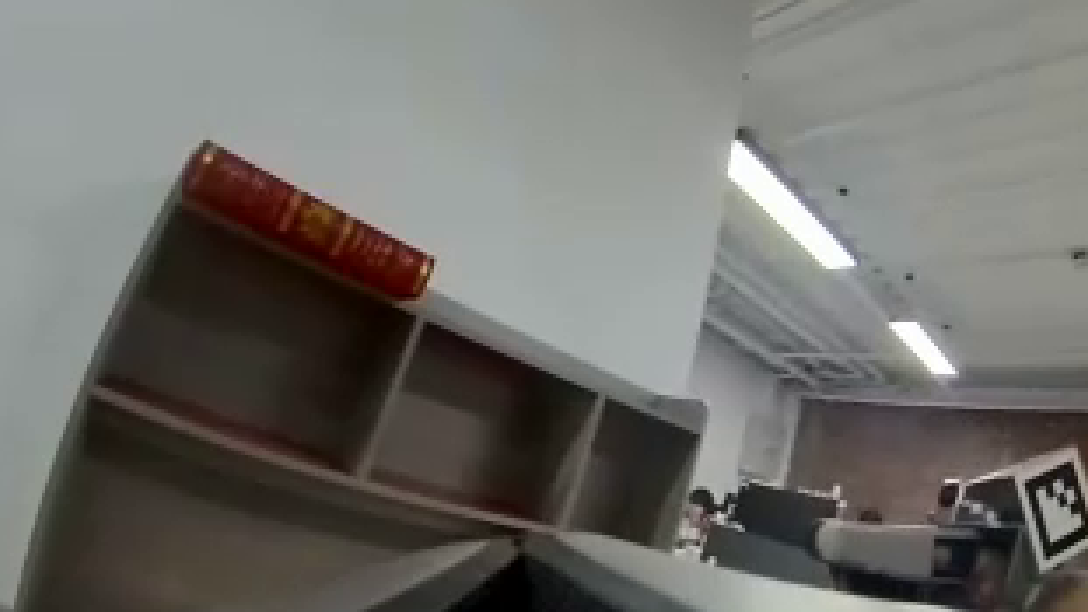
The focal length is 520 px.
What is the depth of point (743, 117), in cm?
233.5
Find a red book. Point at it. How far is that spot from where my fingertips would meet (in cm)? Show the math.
Where the fingertips would meet: pixel (521, 524), depth ≈ 11.0 cm
Red book: pixel (306, 218), depth ≈ 51.0 cm
Forward = object depth - fingertip depth = 51.0 - 11.0 = 40.0 cm
Right of the fingertips ≈ -18.7 cm
Down from the fingertips ≈ -11.8 cm
Straight-line distance = √(forward² + right² + down²) = √(40.0² + (-18.7)² + (-11.8)²) = 45.7 cm
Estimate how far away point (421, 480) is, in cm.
73.4
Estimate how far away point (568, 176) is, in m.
0.935
